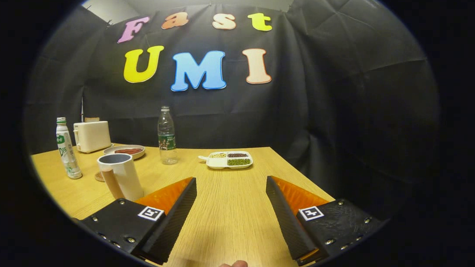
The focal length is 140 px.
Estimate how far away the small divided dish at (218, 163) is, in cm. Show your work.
Real size ≈ 16.4 cm
Opposite edges: (205, 160), (253, 159)
Apparent size = √((253 - 205)² + (160 - 159)²) = 48 px
Depth = focal length · real size / apparent size = 140 · 16.4 / 48 = 47.8 cm
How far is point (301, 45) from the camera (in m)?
0.809
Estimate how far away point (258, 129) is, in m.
0.861
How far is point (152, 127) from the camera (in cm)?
81.0
